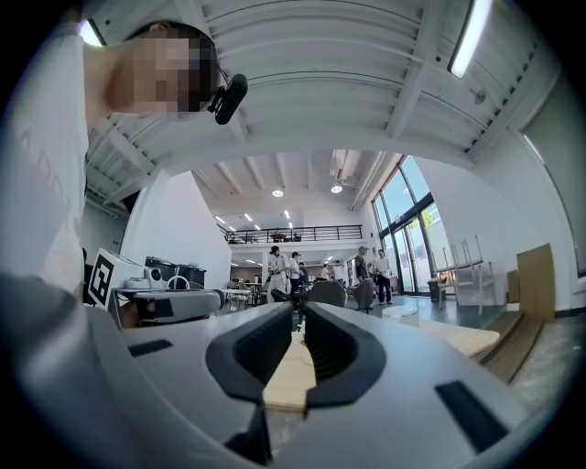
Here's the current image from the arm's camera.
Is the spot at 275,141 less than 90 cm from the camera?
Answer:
No
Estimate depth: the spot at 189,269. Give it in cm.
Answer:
The depth is 251.6 cm.
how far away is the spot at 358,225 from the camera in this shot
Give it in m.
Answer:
Somewhere near 6.737 m.
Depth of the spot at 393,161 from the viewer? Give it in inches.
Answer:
I'd say 153.3 in.
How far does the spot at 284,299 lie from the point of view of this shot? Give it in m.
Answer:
Looks like 2.305 m.
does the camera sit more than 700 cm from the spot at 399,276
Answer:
No
